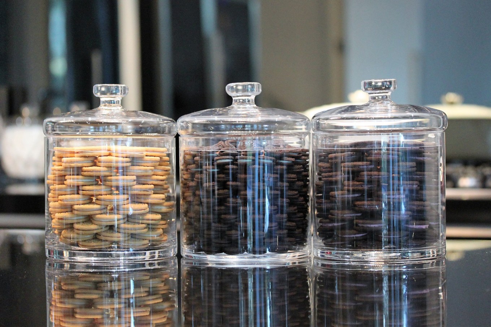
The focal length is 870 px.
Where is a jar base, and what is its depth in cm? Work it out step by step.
Pixel: (380, 254)
Endpoints: (313, 254), (444, 254)
Size in pixels = 444 - 313 = 131 px
Physical size ~ 17.1 cm
Distance from the camera = focal length * physical size / size in pixels = 870 * 17.1 / 131 = 113.6 cm
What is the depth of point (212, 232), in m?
1.140
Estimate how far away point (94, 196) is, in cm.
113.7
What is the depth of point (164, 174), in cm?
117.1
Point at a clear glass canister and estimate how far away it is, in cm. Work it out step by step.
Pixel: (378, 179)
Endpoints: (377, 259), (381, 79)
Size in pixels = sqrt((381 - 377)**2 + (259 - 79)**2) = 180 px
Physical size ~ 23.4 cm
Distance from the camera = focal length * physical size / size in pixels = 870 * 23.4 / 180 = 113.1 cm
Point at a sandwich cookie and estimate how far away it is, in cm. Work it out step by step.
Pixel: (91, 151)
Endpoints: (75, 152), (108, 151)
Size in pixels = sqrt((108 - 75)**2 + (152 - 151)**2) = 33 px
Physical size ~ 4.4 cm
Distance from the camera = focal length * physical size / size in pixels = 870 * 4.4 / 33 = 116.0 cm
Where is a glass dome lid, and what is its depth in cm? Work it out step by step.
Pixel: (379, 113)
Endpoints: (313, 117), (444, 113)
Size in pixels = sqrt((444 - 313)**2 + (117 - 113)**2) = 131 px
Physical size ~ 17.4 cm
Distance from the camera = focal length * physical size / size in pixels = 870 * 17.4 / 131 = 115.6 cm
